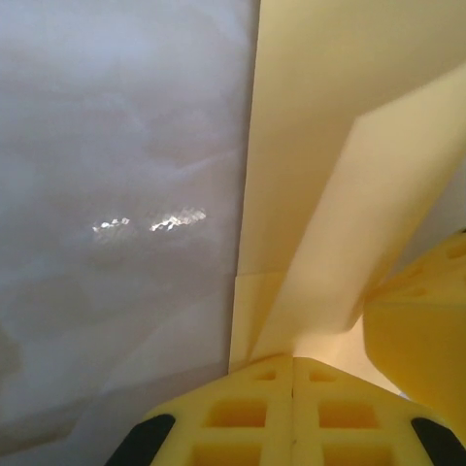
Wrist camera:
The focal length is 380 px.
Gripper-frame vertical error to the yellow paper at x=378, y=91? 62 mm up
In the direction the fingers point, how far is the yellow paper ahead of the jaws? 37 mm
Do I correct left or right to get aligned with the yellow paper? Right
